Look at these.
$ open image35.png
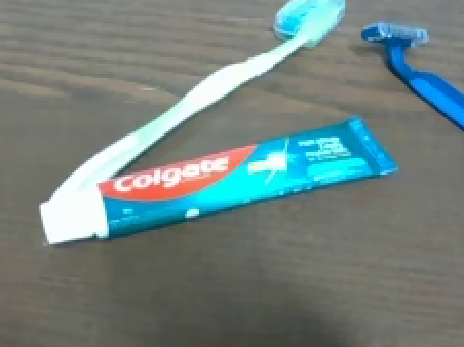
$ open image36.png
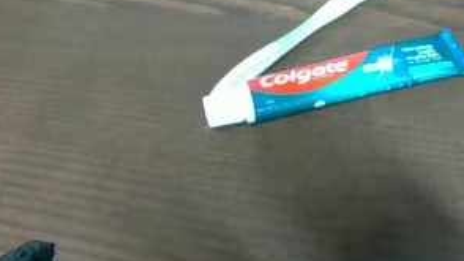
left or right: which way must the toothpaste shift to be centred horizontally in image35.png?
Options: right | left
right
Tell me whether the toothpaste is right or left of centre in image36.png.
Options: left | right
right
